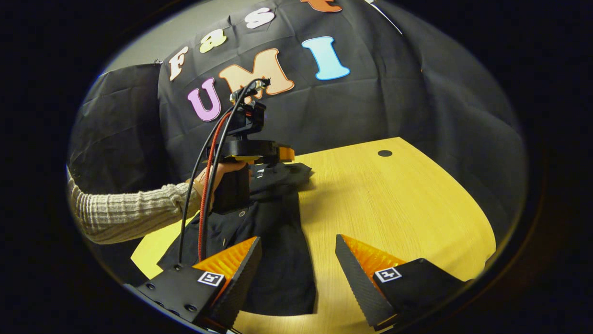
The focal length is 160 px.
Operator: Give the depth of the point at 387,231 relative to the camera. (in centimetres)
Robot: ~22.6 cm
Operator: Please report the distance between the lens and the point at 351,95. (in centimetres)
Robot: ~63.4 cm
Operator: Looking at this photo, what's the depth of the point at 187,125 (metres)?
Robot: ~0.887 m
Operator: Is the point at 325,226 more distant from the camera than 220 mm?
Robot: yep
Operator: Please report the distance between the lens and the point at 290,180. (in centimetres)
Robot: ~42.8 cm
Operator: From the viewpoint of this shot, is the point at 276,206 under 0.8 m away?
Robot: yep
